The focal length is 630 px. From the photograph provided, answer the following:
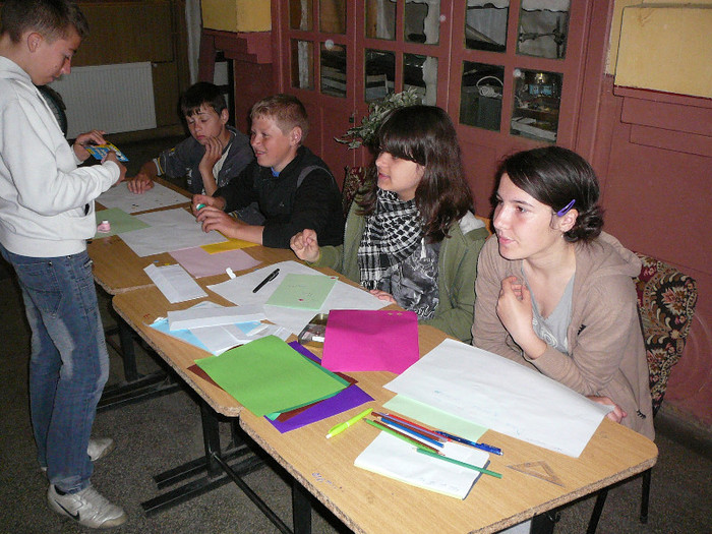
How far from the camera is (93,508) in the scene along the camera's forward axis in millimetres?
2049

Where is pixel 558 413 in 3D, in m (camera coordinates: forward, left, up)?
(1.33, -0.43, -0.31)

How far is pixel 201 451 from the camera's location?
2.48 metres

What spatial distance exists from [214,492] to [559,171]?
1.62 meters

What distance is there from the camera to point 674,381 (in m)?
2.55

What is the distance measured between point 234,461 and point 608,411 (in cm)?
151

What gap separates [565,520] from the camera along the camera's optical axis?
6.89ft

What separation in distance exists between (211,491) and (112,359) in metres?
1.17

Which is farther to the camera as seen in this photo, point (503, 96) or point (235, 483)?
point (503, 96)

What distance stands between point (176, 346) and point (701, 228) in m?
1.84

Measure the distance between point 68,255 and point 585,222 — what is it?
1415 millimetres

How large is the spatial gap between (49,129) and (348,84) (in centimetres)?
224

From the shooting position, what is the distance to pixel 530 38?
8.80 ft

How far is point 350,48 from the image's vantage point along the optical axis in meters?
3.57

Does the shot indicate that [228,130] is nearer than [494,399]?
No

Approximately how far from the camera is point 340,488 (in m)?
1.12

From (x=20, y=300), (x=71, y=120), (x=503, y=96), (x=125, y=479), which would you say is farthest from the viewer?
(x=71, y=120)

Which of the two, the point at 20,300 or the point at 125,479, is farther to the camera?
the point at 20,300

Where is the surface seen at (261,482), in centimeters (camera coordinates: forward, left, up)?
(230, 34, -79)

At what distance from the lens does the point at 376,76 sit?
3.48 m

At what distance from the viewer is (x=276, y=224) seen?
2.37m

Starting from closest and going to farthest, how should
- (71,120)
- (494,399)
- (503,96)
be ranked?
(494,399) < (503,96) < (71,120)

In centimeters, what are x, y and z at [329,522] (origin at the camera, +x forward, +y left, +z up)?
(212, 9, -86)
